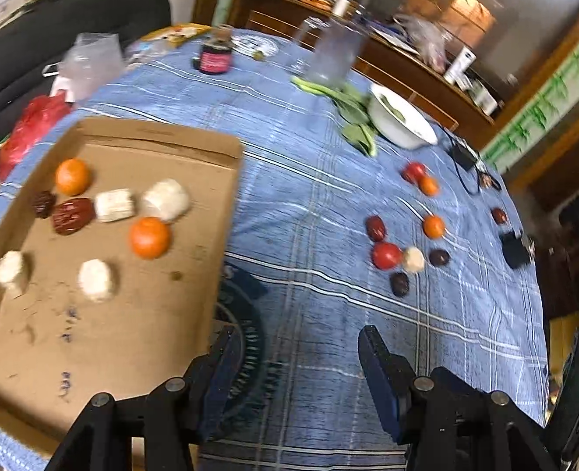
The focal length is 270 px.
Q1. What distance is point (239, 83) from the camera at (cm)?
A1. approximately 39 cm

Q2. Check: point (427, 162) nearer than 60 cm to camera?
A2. yes

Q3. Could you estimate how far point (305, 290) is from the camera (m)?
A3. approximately 0.24 m

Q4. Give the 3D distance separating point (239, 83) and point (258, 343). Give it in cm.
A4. approximately 39 cm

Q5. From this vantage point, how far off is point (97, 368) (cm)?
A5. approximately 14 cm

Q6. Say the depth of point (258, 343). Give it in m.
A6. approximately 0.20 m

